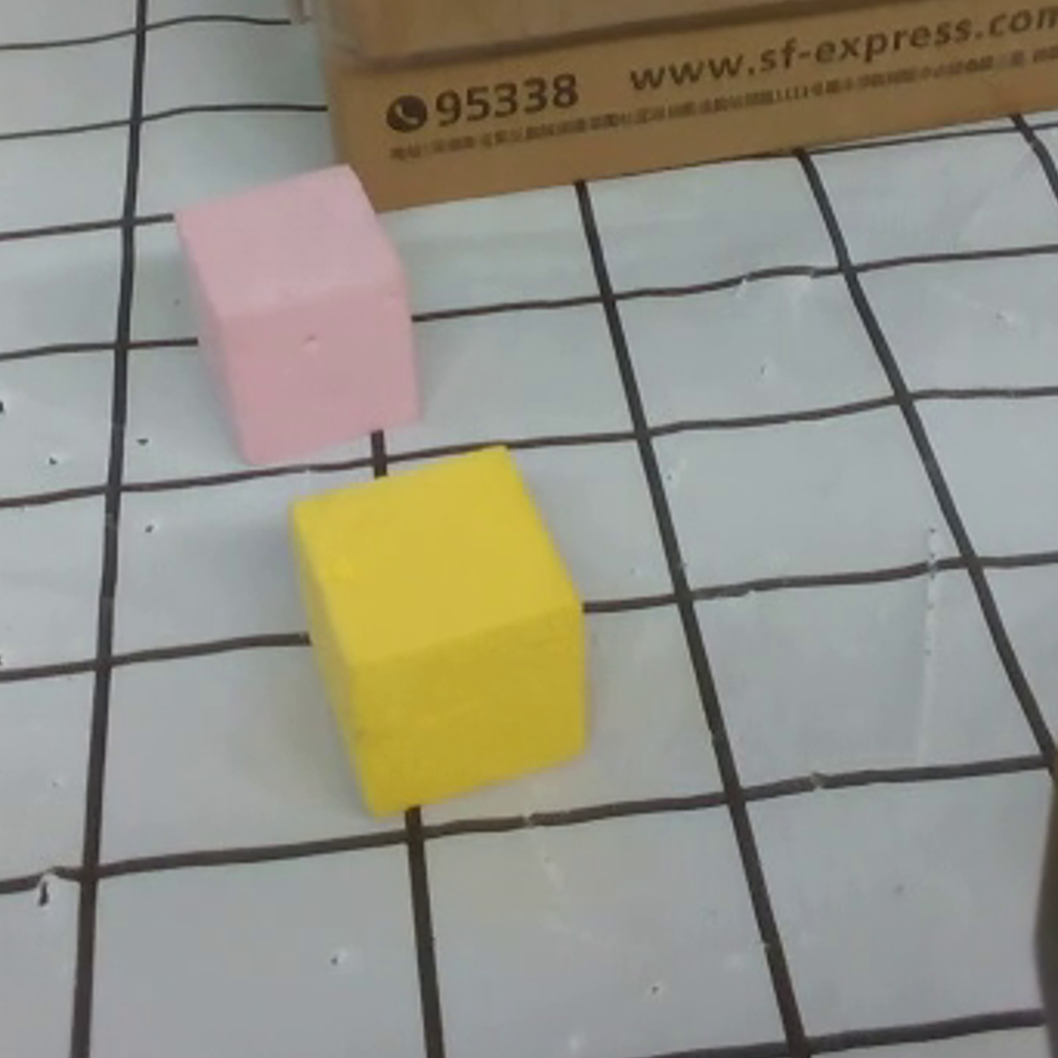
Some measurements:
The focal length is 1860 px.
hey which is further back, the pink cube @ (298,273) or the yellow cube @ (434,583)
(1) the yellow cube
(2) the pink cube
(2) the pink cube
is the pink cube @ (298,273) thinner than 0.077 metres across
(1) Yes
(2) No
(1) Yes
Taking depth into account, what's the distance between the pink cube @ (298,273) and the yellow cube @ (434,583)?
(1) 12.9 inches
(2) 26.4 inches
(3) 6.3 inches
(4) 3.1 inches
(4) 3.1 inches
